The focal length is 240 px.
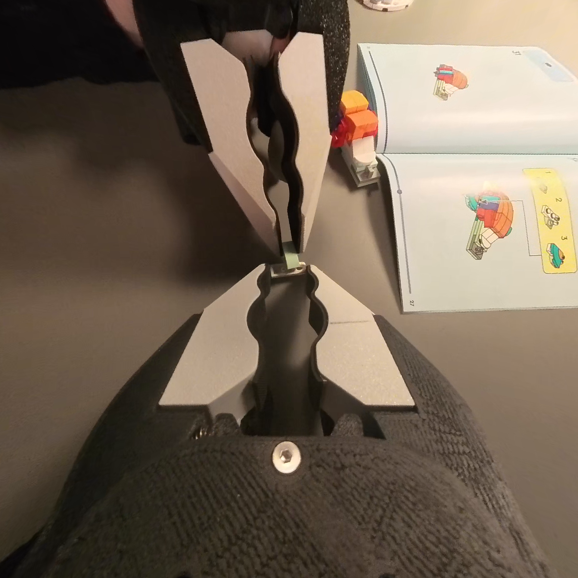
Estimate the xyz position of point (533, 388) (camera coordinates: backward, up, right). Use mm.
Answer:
(-140, -57, 141)

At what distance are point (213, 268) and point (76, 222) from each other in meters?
0.098

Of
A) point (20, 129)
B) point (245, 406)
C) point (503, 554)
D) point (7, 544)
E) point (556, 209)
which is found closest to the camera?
point (503, 554)

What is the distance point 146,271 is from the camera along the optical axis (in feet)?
0.500

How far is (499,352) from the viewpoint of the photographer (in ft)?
0.476

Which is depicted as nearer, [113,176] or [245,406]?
[245,406]

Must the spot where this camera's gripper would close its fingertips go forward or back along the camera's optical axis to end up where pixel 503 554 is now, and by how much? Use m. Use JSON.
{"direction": "back", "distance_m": 0.115}

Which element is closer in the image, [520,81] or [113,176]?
[113,176]

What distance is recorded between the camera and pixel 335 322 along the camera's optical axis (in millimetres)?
91

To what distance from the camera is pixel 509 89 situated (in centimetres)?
19.5

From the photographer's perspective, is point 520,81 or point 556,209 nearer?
point 556,209

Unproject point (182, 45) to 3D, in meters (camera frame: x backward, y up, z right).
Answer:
(-0.101, 0.101, -0.044)

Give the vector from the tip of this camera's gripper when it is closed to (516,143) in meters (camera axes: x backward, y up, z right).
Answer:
(-0.033, 0.098, 0.175)

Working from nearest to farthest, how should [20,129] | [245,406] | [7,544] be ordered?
[245,406]
[7,544]
[20,129]

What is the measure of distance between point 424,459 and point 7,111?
1.067ft

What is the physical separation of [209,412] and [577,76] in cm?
39.2

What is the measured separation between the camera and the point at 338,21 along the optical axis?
0.367ft

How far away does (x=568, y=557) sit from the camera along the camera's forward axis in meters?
0.117

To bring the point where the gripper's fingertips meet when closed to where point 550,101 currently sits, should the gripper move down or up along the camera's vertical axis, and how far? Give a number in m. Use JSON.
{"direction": "up", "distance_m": 0.133}

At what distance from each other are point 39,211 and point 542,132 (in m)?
0.367

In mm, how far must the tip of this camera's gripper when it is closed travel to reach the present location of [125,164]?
142

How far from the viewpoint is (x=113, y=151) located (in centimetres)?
17.8

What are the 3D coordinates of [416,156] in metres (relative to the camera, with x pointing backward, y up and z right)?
(-0.180, 0.098, 0.094)

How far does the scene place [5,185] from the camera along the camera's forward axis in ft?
0.544

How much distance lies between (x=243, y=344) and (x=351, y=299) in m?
0.050

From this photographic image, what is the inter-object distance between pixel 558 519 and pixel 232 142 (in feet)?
0.809

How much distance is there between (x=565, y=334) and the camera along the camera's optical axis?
5.89 inches
